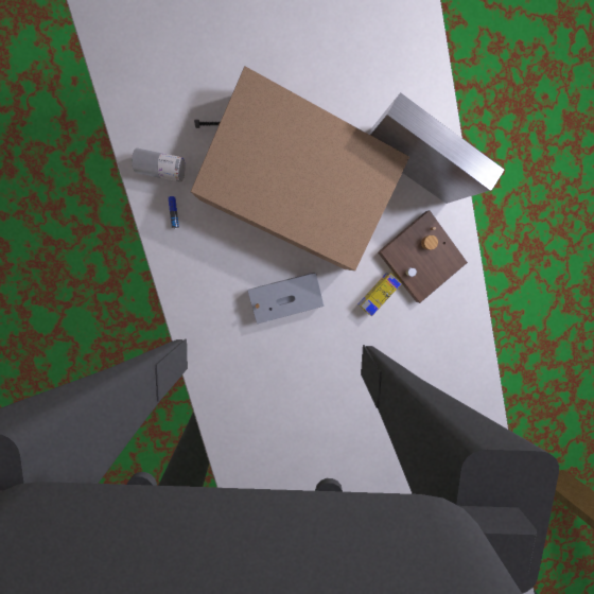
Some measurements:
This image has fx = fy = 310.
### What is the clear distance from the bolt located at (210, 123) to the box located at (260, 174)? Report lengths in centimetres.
Around 1 cm.

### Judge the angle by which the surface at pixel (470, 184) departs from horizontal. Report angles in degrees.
Around 90 deg.

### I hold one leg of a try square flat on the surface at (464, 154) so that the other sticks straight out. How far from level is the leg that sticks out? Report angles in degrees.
Around 90 deg.

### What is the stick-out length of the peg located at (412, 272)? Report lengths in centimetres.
Around 1 cm.

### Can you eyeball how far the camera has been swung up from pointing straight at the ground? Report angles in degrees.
Around 9 deg.

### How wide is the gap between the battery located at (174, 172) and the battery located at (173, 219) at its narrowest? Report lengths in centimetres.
Around 2 cm.

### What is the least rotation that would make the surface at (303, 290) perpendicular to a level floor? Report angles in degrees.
Around 90 deg.

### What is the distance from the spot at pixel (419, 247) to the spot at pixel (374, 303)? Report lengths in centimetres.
Around 11 cm.

